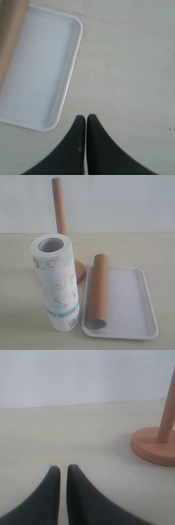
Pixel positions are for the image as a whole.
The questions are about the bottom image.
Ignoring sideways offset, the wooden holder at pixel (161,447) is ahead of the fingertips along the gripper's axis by 28.3 cm.
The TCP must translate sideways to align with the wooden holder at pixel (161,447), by 20.7 cm right.
